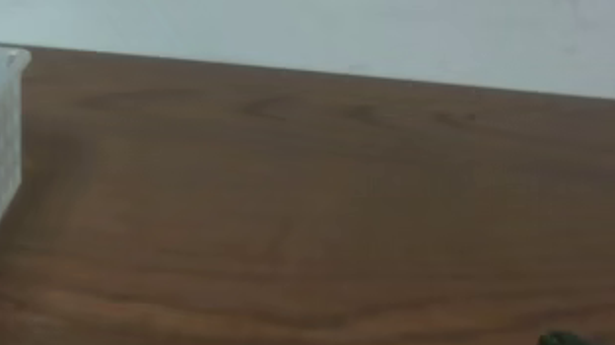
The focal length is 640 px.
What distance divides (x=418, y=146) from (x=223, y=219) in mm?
191

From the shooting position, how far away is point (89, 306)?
1.058 ft

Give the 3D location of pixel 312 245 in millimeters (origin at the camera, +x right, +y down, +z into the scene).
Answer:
(2, 44, 395)

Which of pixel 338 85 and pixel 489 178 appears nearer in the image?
pixel 489 178

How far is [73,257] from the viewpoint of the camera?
0.35 metres

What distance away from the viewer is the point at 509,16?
0.61 m

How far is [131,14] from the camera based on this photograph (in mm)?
579

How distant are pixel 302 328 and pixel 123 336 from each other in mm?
92

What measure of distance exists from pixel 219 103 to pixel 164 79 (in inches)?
2.48

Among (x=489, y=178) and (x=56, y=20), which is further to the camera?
(x=56, y=20)

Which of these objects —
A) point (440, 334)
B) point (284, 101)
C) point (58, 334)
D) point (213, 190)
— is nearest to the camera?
point (58, 334)

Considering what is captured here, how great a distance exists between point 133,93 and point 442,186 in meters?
0.26

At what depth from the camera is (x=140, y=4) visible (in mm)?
575

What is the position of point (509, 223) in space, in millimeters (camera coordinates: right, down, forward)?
(132, 34, 448)

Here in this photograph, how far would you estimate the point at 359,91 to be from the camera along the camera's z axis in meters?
0.59

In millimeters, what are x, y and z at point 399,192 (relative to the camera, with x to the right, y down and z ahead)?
(62, 13, 461)

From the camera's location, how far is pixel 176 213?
1.315ft

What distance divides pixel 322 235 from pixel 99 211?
140 millimetres

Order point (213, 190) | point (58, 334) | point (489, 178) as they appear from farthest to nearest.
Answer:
point (489, 178)
point (213, 190)
point (58, 334)

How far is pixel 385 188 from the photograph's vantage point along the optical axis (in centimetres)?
46.3

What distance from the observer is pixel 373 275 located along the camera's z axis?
15.02 inches

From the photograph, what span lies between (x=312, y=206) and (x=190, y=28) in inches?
9.90

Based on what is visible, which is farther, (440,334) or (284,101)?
(284,101)
